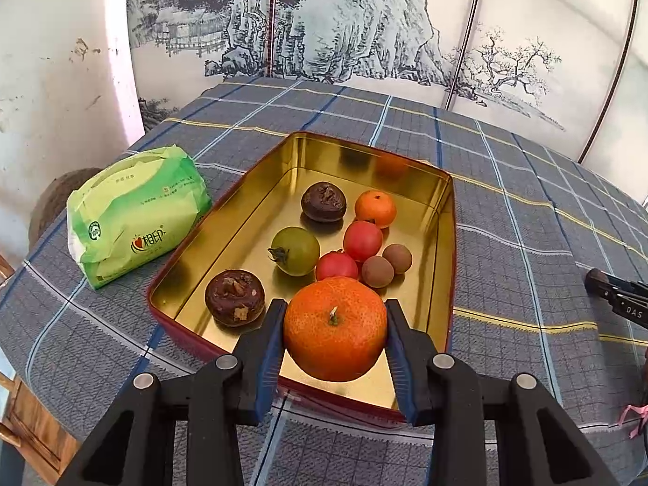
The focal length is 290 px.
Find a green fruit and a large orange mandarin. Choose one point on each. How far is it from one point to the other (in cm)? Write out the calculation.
Green fruit: pixel (294, 248), depth ~ 20.5 cm
Large orange mandarin: pixel (336, 320), depth ~ 9.5 cm
Gap across the image ~ 3.5 cm
Depth gap = 20.5 - 9.5 = 11.0 cm
Straight-line distance = sqrt(gap across the image**2 + depth gap**2) = sqrt(3.5**2 + 11.0**2) = 11.5 cm
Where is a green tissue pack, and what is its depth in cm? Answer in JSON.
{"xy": [136, 210], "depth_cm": 18.4}
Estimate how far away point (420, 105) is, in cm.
57.4
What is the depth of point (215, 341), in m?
0.176
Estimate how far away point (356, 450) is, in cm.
13.7
